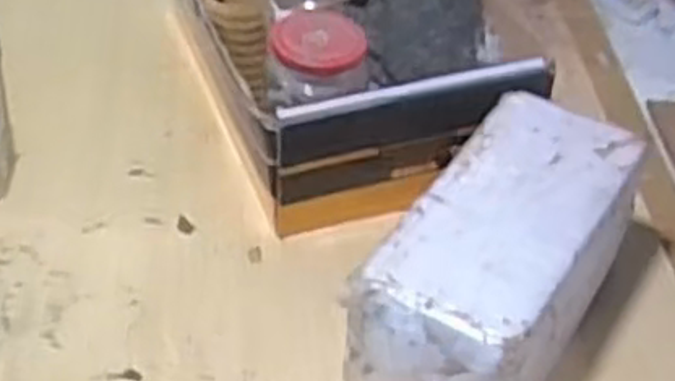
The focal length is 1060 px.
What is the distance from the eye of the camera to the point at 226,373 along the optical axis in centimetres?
65.1

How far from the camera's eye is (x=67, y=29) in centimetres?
92.1

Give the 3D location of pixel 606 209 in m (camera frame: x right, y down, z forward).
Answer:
(0.158, 0.011, 0.631)

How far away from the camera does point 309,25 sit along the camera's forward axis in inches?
29.20

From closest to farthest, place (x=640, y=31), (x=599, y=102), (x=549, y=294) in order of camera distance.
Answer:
(x=549, y=294), (x=599, y=102), (x=640, y=31)

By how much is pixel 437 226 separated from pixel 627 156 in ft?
0.479

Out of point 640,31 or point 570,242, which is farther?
point 640,31

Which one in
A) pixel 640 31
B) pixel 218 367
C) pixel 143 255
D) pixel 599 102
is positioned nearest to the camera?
pixel 218 367

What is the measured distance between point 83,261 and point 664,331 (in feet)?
1.266

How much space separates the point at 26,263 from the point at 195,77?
0.753 feet

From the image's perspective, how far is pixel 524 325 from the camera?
55.8cm

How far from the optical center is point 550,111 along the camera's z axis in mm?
704

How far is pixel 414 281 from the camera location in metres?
0.576

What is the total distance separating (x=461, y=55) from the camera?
81.2cm

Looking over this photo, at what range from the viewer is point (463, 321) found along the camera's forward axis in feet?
1.824

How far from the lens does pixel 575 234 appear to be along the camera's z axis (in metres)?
0.609

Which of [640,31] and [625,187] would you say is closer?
[625,187]

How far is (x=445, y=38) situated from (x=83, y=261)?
313 millimetres

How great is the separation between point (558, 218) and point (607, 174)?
5.9 cm

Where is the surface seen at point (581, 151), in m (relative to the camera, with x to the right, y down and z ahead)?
(0.153, -0.024, 0.669)

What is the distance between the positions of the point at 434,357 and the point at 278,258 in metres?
0.198

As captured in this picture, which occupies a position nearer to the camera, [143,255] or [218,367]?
[218,367]

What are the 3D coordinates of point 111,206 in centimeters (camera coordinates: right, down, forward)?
(-16.3, 1.2, 76.1)
